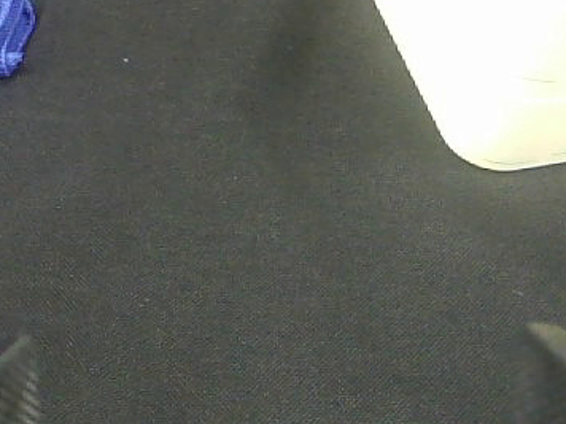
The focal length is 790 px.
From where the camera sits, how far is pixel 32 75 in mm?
494

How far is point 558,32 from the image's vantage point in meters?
0.344

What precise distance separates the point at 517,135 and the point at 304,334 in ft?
0.495

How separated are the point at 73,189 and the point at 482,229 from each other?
0.742 ft

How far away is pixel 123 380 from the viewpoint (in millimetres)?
376

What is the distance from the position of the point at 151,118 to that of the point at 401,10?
165mm

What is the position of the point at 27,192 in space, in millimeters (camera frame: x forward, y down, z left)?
(439, -11, 141)

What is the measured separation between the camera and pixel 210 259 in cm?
41.8

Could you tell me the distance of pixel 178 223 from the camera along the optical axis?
1.415 ft

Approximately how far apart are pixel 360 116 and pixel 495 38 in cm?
13.2

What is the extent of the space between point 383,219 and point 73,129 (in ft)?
0.623

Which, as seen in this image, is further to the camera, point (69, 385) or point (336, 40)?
point (336, 40)

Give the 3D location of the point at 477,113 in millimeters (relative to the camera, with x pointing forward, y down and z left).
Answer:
(411, -51, -100)

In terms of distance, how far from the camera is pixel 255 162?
45.9 cm

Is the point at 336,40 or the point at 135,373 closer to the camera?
the point at 135,373

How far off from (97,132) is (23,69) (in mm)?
74

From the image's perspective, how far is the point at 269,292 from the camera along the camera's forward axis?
0.408m

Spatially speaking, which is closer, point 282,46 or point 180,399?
point 180,399

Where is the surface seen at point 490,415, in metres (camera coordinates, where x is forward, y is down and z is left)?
(0.375, 0.094, -0.096)

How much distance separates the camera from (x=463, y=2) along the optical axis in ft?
1.250

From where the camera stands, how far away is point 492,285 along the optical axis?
41.6cm
